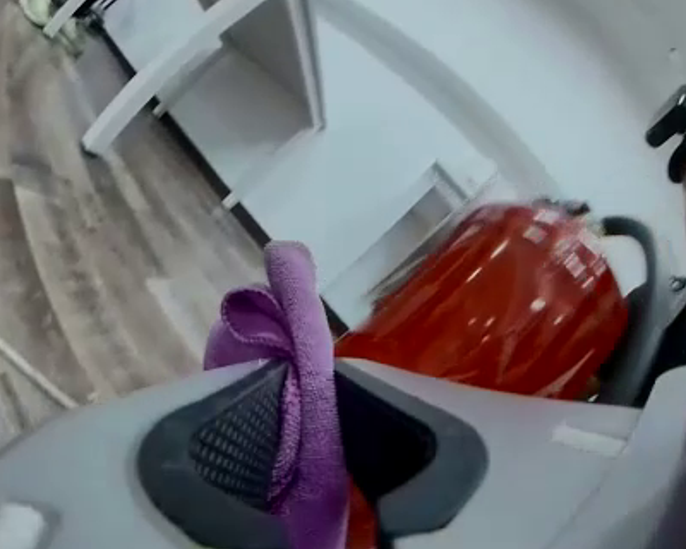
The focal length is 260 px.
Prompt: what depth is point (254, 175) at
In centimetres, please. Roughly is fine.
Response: 131

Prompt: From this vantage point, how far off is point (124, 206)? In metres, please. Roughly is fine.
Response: 0.45

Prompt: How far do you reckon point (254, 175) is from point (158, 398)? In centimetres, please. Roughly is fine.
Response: 144

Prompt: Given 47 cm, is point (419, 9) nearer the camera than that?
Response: no

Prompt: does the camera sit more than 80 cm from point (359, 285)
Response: yes

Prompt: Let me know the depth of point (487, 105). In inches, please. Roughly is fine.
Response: 46

